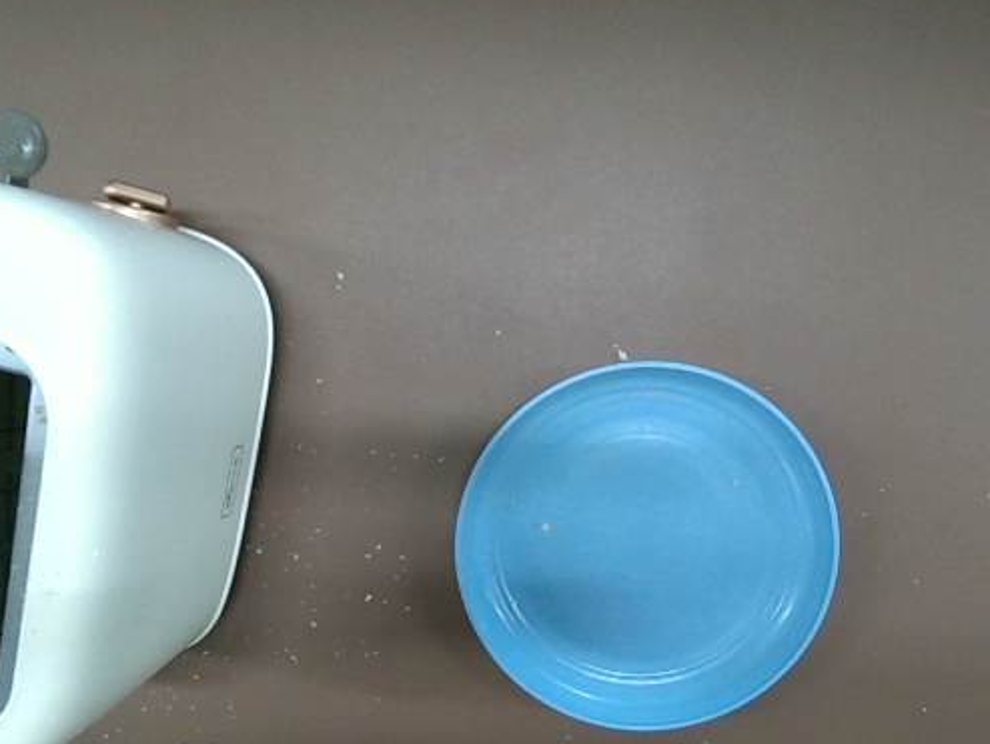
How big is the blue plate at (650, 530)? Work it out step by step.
Physical span ≈ 19.8 cm
Edges: (457, 545), (838, 545)
Span in the image = 838 - 457 = 381 px
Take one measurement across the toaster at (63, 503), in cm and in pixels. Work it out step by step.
Physical span ≈ 20.4 cm
Edges: (63, 199), (63, 742)
Span in the image = 742 - 199 = 543 px
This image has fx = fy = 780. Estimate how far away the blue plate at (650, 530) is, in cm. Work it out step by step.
Depth = focal length × physical span / span in the image = 780 × 19.8 / 381 = 40.5 cm
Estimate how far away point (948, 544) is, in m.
0.42
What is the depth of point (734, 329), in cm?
40.9
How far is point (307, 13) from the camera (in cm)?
39.3
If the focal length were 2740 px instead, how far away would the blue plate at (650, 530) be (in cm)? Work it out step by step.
Depth = focal length × physical span / span in the image = 2740 × 19.8 / 381 = 142.4 cm
